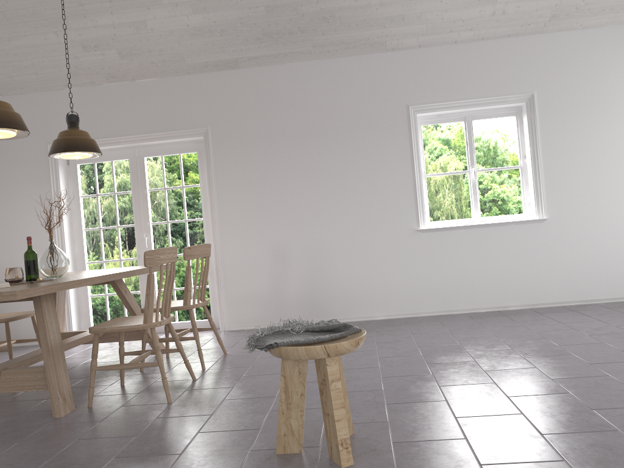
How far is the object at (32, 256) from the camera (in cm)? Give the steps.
Edges: (29, 236), (32, 280)
Actual size ≈ 29.8 cm
Size in pixels = √((32 − 29)² + (280 − 236)²) = 44 px
Focal length ≈ 540 px
Distance = focal length × actual size ÷ size in pixels = 540 × 29.8 ÷ 44 = 365.7 cm
